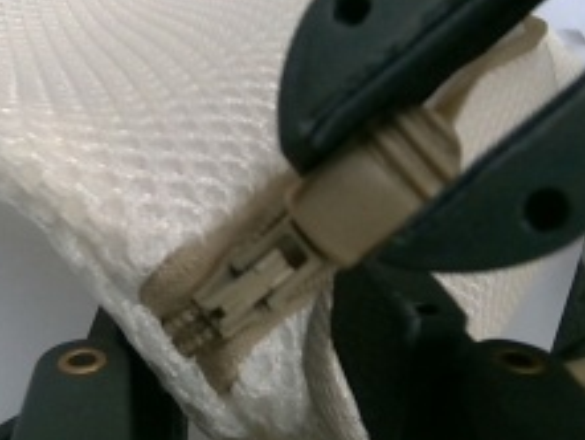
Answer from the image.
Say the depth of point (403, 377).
Approx. 0.067 meters
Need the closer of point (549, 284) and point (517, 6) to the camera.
Point (517, 6)
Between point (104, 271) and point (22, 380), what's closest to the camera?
Point (104, 271)
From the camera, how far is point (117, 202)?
Approx. 0.064 meters
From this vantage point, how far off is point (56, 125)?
Approx. 0.071 meters
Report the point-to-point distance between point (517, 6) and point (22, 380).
Approx. 0.094 meters
